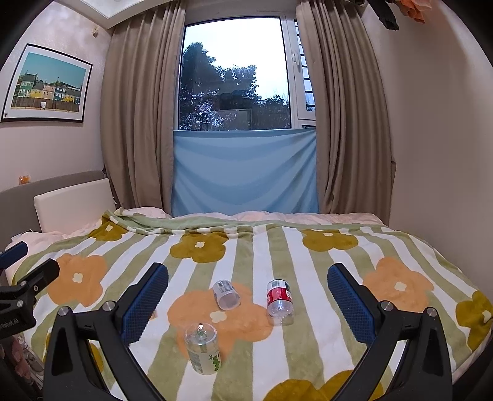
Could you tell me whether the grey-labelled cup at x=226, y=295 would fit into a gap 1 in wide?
No.
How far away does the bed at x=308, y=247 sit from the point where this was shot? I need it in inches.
Roughly 27.7 in.
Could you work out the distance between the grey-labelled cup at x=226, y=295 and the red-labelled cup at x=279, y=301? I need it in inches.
Roughly 5.0 in.
